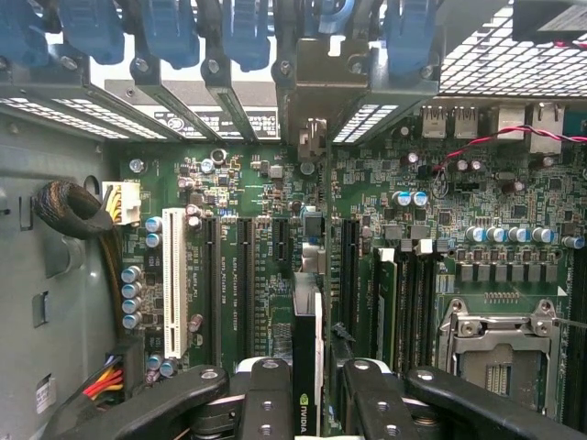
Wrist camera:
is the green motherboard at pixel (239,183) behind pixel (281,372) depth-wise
yes
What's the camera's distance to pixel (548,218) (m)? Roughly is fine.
about 0.22m
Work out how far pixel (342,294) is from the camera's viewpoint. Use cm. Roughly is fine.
about 22cm
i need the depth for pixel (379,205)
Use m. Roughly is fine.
about 0.22m
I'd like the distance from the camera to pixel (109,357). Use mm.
about 199mm
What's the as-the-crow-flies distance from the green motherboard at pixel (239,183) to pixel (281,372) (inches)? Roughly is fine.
about 5in
